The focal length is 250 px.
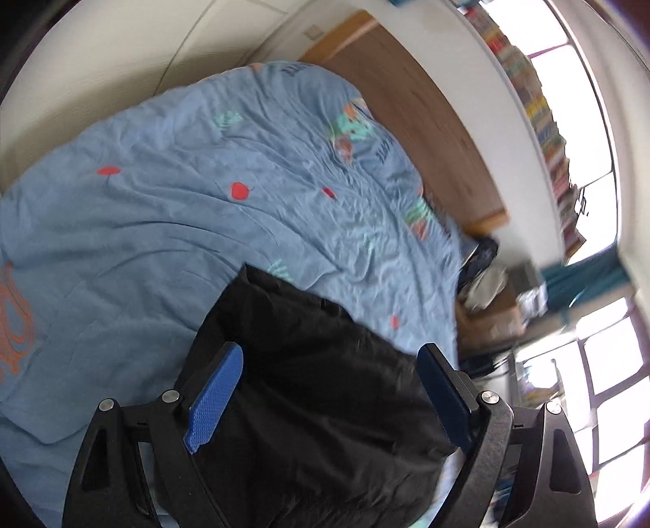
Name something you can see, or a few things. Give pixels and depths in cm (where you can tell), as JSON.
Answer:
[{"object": "blue printed bedspread", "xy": [183, 203], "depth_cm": 33.6}, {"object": "wooden board", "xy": [427, 122], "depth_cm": 106.5}, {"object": "black garment", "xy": [325, 406]}]

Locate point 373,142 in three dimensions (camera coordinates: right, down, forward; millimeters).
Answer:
(183, -564, 948)

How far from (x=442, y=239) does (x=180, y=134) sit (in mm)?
1202

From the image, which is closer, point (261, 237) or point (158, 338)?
point (158, 338)

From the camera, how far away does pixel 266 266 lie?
42.4 cm

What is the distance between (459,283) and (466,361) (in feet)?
2.116

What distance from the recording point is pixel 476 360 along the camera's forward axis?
161.1 centimetres

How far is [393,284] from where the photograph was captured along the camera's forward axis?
75.7 cm

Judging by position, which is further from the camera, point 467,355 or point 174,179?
point 467,355

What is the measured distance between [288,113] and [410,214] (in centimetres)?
68.5

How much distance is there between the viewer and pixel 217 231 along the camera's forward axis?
371mm

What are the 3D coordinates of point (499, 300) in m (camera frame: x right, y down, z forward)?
(1.233, 0.184, 1.519)

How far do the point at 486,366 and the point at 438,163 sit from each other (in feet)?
4.946

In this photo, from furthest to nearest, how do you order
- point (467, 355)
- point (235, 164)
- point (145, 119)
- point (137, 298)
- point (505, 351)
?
1. point (467, 355)
2. point (505, 351)
3. point (235, 164)
4. point (145, 119)
5. point (137, 298)

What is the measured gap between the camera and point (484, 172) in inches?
45.93

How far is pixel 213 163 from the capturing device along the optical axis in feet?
1.321

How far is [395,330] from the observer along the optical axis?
0.677m

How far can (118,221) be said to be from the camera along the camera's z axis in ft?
0.807
